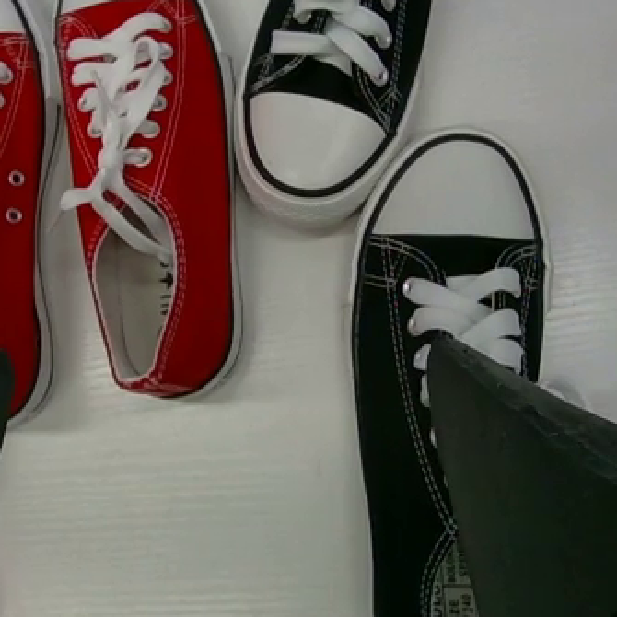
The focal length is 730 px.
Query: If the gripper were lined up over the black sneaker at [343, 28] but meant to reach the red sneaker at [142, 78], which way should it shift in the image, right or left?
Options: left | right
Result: left
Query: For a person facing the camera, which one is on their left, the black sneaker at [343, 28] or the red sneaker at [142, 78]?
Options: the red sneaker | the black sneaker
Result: the black sneaker
